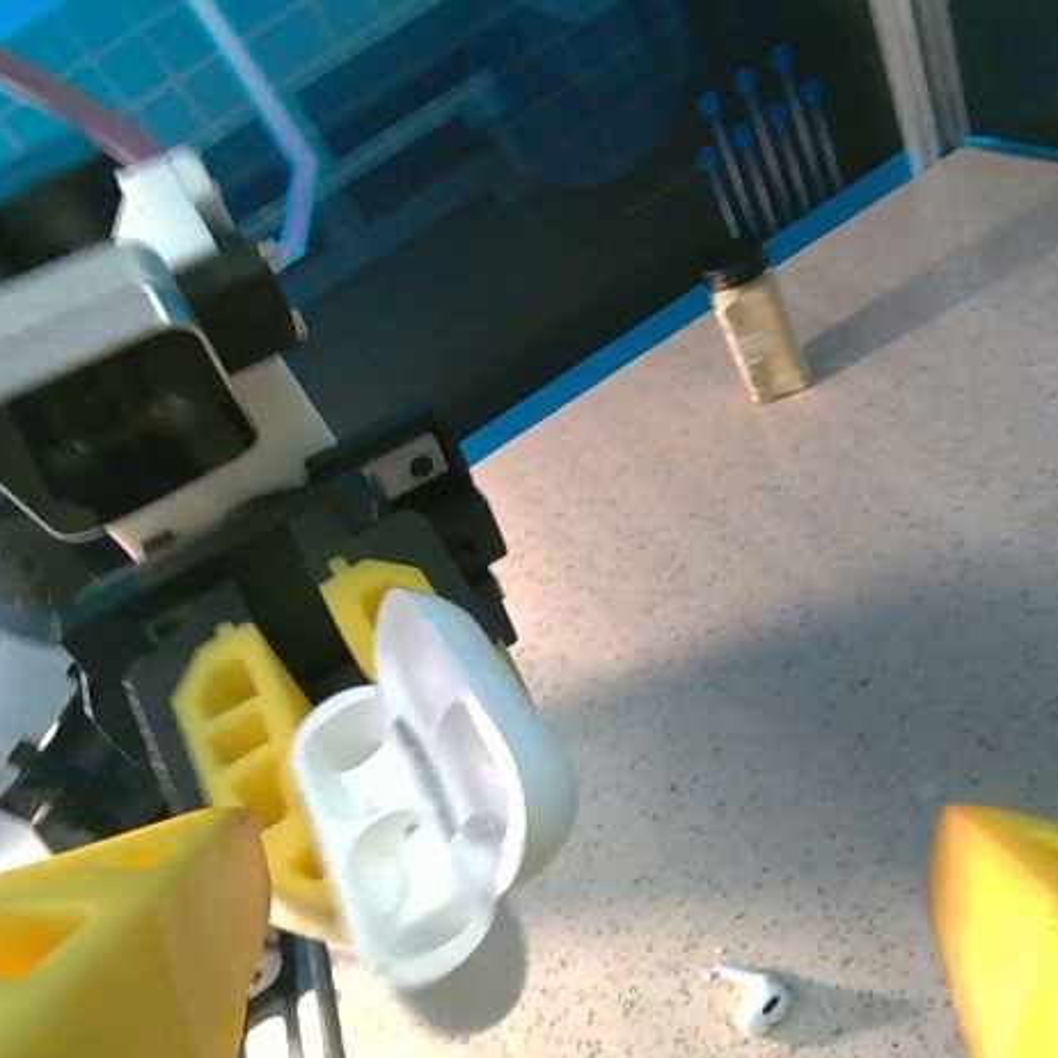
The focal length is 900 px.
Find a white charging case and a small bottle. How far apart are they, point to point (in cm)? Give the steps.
White charging case: at (438, 793), depth ≈ 13.9 cm
Small bottle: at (770, 362), depth ≈ 60.6 cm
Gap in the image plane ≈ 21.1 cm
Depth gap = 60.6 - 13.9 = 46.7 cm
Distance = √(gap in the image plane² + depth gap²) = √(21.1² + 46.7²) = 51.2 cm
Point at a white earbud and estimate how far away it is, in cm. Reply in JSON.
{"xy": [766, 999], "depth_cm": 33.2}
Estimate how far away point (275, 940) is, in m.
0.468
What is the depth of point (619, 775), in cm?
45.4
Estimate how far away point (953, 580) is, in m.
0.450
